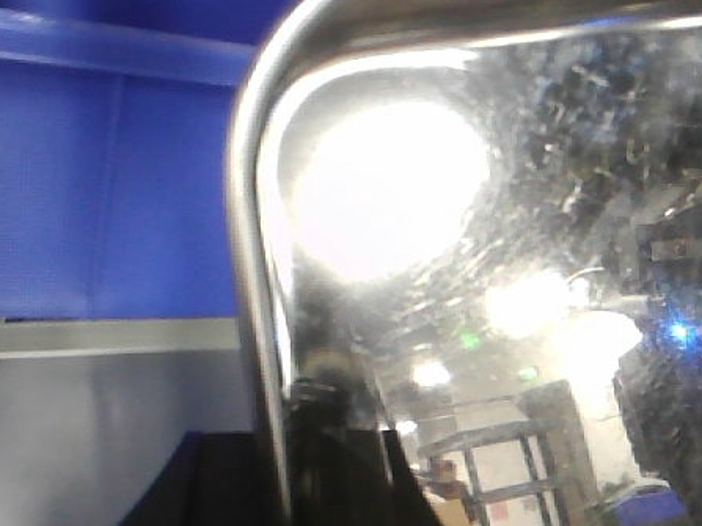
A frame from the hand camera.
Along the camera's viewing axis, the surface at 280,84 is 13.5 cm out.
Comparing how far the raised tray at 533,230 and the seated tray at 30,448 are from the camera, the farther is the seated tray.
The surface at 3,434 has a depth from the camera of 36.2 cm.
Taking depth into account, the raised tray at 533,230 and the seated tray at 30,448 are 29.2 cm apart.
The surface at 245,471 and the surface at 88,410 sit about 31.2 cm from each other.
